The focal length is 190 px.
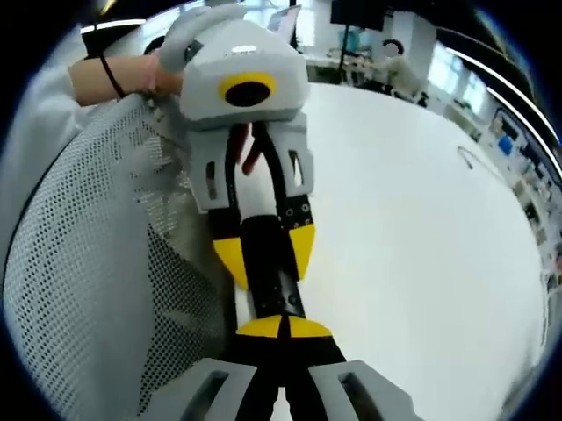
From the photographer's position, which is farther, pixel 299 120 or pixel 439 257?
pixel 439 257

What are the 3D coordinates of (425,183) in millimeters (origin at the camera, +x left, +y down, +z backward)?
(-241, -71, -236)

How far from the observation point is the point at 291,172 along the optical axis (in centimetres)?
12.5

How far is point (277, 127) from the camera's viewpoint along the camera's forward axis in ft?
0.373

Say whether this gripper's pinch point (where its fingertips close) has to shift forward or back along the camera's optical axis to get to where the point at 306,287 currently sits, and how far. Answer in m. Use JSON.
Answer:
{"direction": "forward", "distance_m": 0.026}

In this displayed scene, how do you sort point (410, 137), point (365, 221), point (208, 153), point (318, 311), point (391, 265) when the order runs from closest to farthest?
point (208, 153), point (318, 311), point (391, 265), point (365, 221), point (410, 137)

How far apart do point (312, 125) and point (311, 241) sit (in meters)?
0.268

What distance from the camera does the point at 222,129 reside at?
0.354ft

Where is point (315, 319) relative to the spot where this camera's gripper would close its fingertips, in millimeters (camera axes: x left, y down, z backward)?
(-17, 22, -11)

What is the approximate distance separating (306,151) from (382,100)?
65.5 centimetres

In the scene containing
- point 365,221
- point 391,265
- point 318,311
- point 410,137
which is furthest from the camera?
point 410,137

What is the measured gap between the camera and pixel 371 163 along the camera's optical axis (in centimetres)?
25.3

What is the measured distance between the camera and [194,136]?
106 millimetres

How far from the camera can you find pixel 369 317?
0.448 ft

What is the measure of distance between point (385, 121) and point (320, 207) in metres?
0.366

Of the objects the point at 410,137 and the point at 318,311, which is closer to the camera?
the point at 318,311

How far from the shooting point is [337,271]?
0.162 metres

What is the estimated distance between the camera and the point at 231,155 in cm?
12.7

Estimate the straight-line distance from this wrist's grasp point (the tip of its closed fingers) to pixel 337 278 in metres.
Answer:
0.050

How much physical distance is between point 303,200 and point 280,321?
0.270 ft

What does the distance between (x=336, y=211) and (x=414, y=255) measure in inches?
4.13

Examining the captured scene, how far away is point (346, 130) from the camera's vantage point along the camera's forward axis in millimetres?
309

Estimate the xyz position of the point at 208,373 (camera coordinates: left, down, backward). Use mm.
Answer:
(23, 48, -42)

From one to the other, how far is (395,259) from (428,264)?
0.050 metres

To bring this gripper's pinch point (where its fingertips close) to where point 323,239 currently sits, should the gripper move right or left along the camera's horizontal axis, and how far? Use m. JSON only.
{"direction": "right", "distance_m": 0.031}

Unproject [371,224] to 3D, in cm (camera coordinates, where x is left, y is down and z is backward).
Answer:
(-10.0, -0.2, -19.0)

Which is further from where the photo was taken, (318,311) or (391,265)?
(391,265)
